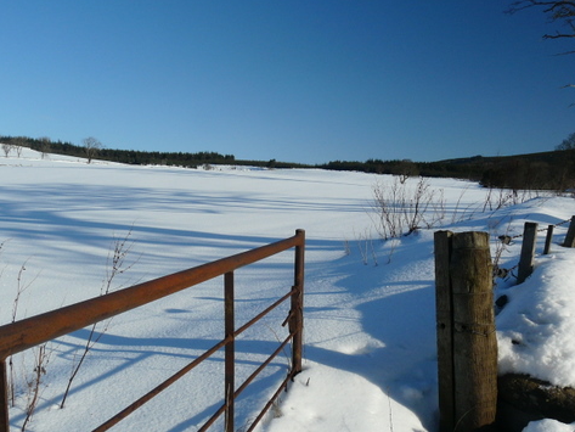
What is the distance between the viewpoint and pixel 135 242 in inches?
316

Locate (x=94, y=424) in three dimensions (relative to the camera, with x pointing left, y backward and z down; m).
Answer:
(1.07, -2.41, 1.15)

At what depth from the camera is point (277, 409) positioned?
2.41 meters

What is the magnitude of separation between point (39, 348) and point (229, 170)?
38022 mm

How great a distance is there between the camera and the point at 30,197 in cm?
1382

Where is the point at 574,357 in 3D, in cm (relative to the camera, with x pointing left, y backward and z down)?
(-175, -279, 86)

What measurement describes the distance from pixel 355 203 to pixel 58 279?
39.4 ft

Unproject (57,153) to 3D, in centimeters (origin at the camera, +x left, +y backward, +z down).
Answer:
(3951, -7671, -1061)

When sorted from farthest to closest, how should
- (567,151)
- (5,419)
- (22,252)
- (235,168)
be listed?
(235,168), (567,151), (22,252), (5,419)

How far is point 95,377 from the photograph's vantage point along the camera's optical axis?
301 cm

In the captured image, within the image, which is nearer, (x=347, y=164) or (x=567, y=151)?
(x=567, y=151)

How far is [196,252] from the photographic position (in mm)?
7641

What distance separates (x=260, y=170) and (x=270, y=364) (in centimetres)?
4311

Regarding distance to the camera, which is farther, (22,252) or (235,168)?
(235,168)

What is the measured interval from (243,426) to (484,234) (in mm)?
1654

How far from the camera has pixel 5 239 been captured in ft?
25.6

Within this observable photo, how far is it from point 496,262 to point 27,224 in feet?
28.9

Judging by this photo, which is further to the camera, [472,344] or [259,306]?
[259,306]

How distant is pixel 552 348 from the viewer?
283cm

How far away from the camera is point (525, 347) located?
2907 mm

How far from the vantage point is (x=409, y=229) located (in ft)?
30.3

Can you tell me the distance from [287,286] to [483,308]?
2.98 meters

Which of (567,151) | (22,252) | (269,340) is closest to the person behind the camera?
(269,340)
